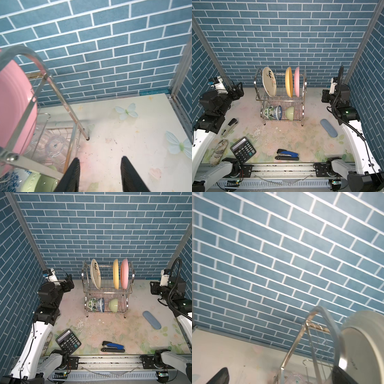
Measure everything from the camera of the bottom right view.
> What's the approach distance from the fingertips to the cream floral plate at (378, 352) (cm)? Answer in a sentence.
The forward distance from the fingertips along the tool axis to the cream floral plate at (378, 352) is 6.3 cm.
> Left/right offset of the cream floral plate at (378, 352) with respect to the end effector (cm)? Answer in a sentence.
The left/right displacement of the cream floral plate at (378, 352) relative to the tool tip is 15.2 cm right.
